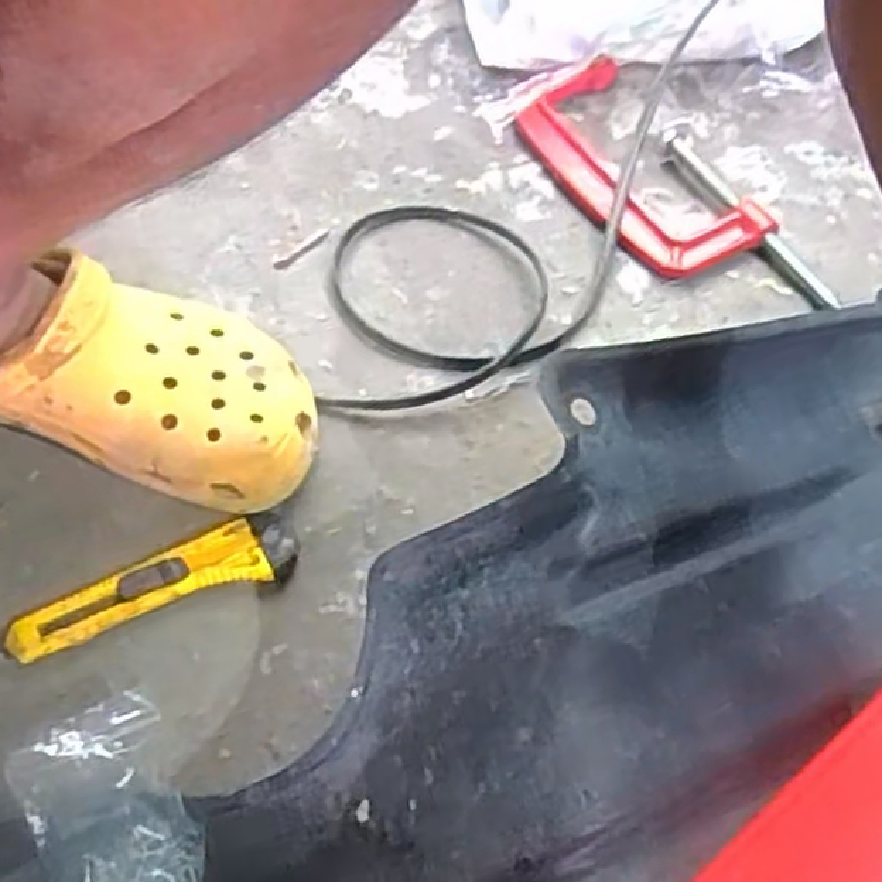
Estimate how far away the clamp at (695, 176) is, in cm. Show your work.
Edge pixels: (577, 66), (830, 308)
Actual size ≈ 23.1 cm
Apparent size = √((830 − 577)² + (308 − 66)²) = 350 px
Focal length ≈ 990 px
Depth = focal length × actual size / apparent size = 990 × 23.1 / 350 = 65.3 cm
